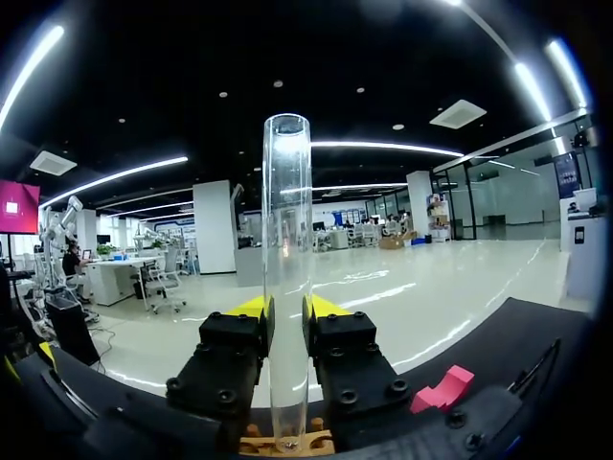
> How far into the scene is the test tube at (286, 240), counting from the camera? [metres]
0.089
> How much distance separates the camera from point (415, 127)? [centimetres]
309.3
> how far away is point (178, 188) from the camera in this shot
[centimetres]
490.4
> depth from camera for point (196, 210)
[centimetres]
492.7
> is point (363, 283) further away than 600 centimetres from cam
No.
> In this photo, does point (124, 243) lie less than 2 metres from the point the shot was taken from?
No.
